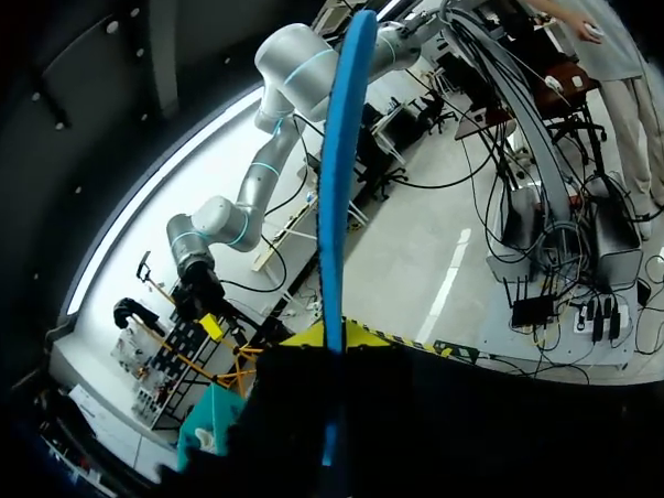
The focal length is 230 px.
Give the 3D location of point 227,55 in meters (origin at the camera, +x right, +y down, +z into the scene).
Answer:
(-1.571, -2.860, 2.284)

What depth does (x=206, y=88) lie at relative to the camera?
2.367 meters

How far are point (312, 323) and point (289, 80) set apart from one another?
7.733 ft

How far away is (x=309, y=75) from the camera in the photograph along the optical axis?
276 millimetres

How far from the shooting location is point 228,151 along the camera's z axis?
2873mm

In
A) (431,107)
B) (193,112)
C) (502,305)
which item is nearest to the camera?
(502,305)

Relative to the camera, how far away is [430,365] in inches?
13.01

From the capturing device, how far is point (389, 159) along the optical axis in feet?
10.763

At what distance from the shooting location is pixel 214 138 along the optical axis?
277.9cm

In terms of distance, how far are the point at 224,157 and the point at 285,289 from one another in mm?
2057

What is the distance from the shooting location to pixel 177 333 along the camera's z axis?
2150mm

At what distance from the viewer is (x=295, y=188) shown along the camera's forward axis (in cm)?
329.0

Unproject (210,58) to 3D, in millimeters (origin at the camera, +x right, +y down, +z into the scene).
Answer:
(-1725, -2662, 2102)

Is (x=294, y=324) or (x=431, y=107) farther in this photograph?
(x=431, y=107)

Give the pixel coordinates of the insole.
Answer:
(332, 190)

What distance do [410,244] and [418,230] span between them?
16.2 centimetres

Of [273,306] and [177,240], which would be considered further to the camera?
[273,306]

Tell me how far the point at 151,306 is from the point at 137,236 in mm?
942
